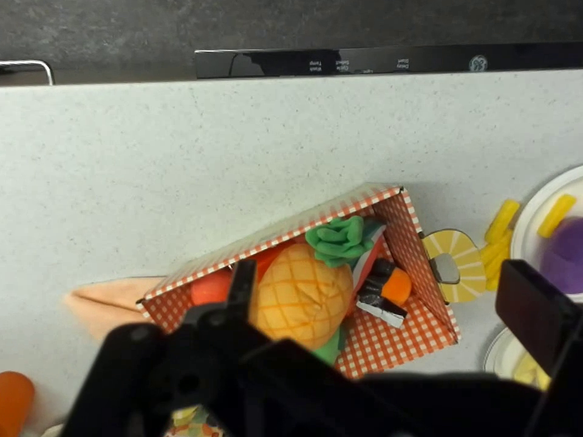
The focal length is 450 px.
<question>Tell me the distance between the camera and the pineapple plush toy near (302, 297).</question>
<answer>37.4 centimeters</answer>
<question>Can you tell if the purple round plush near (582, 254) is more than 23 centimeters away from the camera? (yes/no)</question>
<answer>Yes</answer>
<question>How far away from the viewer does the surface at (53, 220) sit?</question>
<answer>49.2 centimeters</answer>
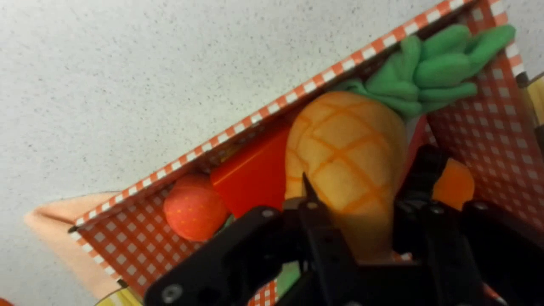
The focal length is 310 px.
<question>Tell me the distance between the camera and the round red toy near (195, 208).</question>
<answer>23.5 centimeters</answer>
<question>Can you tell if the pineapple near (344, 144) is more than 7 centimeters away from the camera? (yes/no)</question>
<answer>Yes</answer>
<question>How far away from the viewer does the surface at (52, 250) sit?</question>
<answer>30.5 centimeters</answer>
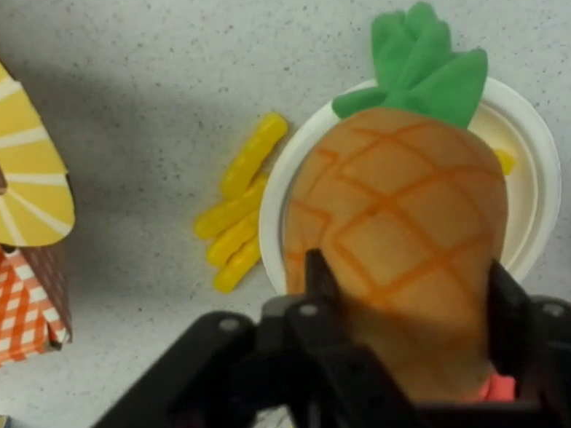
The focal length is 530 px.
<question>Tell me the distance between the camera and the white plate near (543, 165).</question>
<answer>30.4 centimeters</answer>
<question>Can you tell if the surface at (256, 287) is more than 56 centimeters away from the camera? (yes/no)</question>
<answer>No</answer>
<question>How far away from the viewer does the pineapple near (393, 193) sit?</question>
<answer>15.1 centimeters</answer>
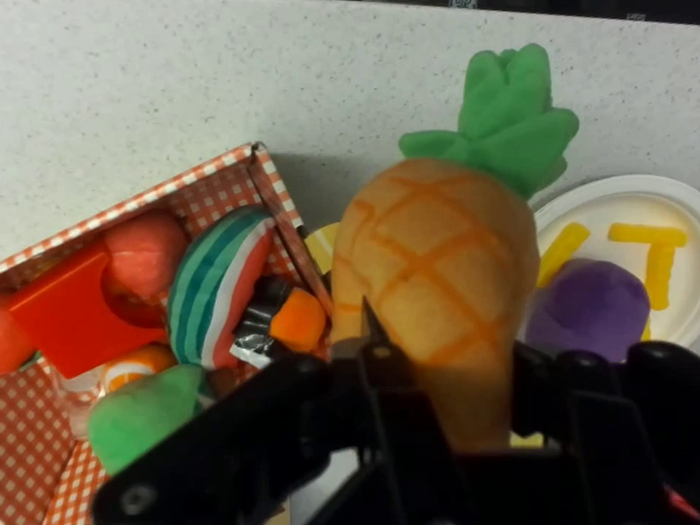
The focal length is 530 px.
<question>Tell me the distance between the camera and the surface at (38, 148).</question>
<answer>33.1 centimeters</answer>
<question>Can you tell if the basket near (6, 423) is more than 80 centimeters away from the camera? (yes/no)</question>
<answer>No</answer>
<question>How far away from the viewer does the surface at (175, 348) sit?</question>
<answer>34.6 centimeters</answer>
